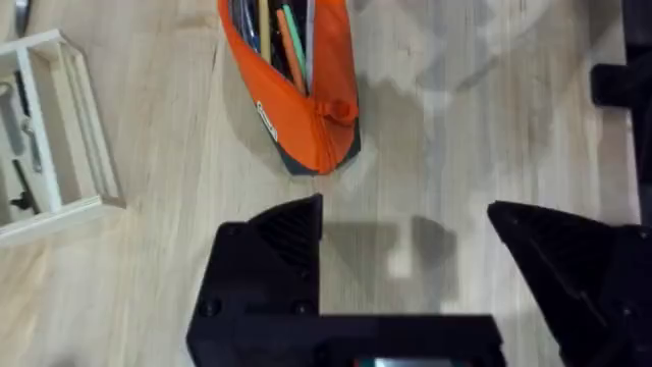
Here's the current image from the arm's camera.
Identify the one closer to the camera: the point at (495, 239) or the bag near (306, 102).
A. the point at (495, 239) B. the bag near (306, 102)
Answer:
B
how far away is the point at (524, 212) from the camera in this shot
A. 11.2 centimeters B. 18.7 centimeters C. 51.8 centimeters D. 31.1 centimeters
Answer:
B
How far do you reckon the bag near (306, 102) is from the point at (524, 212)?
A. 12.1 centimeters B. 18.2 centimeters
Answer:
B
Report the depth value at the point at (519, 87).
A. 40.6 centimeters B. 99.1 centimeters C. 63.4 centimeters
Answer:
A
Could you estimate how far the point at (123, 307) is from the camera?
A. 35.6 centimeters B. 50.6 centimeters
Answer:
A
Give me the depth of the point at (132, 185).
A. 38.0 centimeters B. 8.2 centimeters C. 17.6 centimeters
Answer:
A
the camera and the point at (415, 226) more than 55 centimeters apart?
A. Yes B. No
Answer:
B
